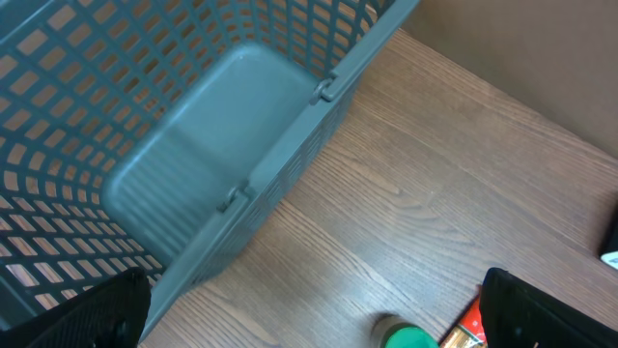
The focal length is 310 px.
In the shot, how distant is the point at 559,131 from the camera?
0.51 metres

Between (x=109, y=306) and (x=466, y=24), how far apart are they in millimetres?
562

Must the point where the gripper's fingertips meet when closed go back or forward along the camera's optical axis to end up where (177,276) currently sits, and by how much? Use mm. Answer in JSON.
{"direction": "forward", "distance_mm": 102}

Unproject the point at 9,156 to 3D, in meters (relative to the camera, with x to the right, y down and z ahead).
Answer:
(-0.301, -0.019, 0.309)

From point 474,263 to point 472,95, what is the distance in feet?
0.91

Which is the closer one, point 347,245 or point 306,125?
point 306,125

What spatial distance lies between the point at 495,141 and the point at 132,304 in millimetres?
556

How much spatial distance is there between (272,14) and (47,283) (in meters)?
0.41

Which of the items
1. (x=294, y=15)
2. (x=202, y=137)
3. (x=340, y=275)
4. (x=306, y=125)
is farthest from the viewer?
(x=202, y=137)

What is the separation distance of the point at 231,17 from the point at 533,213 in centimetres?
54.7

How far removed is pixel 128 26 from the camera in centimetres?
34.1

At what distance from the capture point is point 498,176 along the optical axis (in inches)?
19.32

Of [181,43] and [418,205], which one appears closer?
[181,43]

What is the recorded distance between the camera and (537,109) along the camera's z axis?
0.52 metres

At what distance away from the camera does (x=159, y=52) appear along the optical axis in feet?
1.32

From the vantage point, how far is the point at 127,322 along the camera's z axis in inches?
3.26

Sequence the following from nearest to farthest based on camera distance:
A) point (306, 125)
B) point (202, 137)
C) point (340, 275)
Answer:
point (306, 125)
point (340, 275)
point (202, 137)

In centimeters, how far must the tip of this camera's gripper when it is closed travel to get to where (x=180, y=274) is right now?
13.4

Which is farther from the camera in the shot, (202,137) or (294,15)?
(202,137)

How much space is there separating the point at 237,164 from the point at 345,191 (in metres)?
0.17

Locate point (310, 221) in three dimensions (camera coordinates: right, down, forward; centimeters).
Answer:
(-0.1, 7.1, 47.8)

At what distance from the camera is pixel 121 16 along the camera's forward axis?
324 millimetres

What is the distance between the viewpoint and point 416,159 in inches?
19.77

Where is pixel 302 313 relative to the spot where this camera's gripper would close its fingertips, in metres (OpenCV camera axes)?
(-0.010, 0.162, 0.347)

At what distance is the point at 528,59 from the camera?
45.6 centimetres

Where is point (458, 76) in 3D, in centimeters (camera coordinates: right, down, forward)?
(25.6, -17.0, 54.2)

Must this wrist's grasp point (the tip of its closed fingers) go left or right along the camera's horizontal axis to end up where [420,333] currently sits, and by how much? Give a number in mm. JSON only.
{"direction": "right", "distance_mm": 126}
